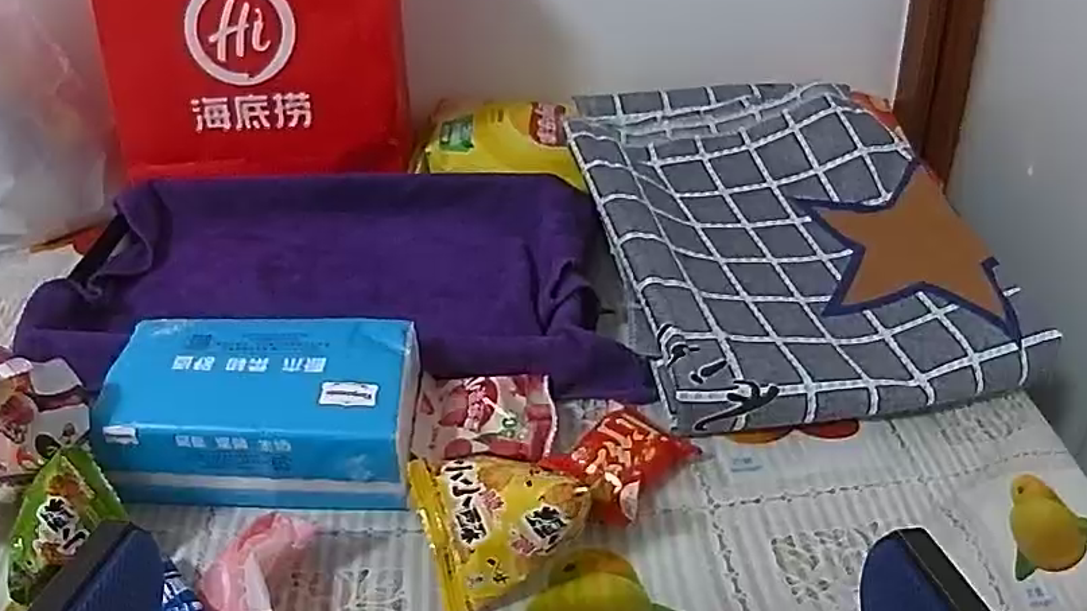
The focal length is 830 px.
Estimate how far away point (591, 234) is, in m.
0.57
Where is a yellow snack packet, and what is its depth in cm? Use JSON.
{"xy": [492, 516], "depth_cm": 32.4}
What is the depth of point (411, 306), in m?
0.52
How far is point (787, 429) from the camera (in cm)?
42.7
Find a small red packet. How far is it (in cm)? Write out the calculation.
Position in the image: (618, 455)
Edge pixels: (591, 426), (649, 484)
Size in the image = √((649 - 591)² + (484 - 426)²) = 82 px
Physical size ≈ 4.0 cm
Depth = focal length · physical size / size in the image = 830 · 4.0 / 82 = 40.5 cm
